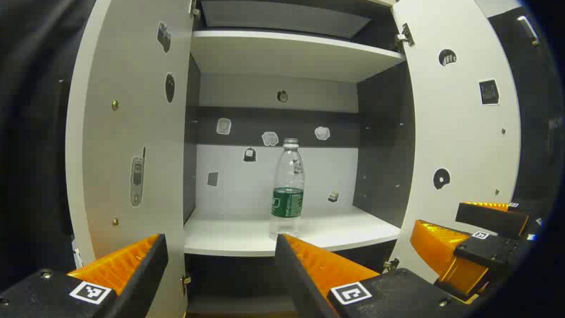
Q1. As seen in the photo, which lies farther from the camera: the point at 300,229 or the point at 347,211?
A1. point at 347,211

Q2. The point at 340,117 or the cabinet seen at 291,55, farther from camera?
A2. point at 340,117

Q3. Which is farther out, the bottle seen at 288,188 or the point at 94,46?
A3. bottle seen at 288,188

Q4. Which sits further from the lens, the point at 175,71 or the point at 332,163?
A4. point at 332,163

